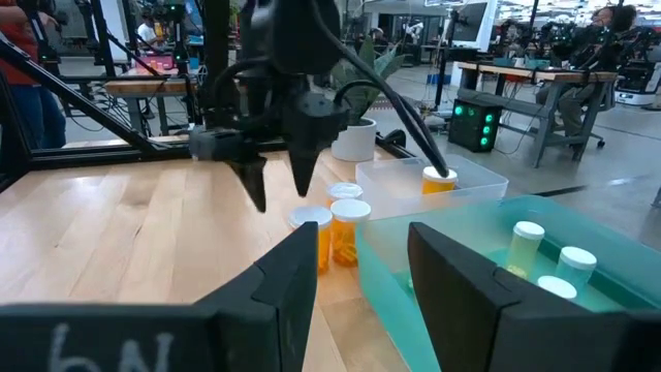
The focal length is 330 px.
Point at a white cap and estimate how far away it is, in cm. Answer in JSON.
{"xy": [349, 210], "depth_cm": 37.6}
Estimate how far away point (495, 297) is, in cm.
6.2
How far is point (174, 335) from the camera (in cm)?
3.3
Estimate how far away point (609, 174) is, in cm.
296.3
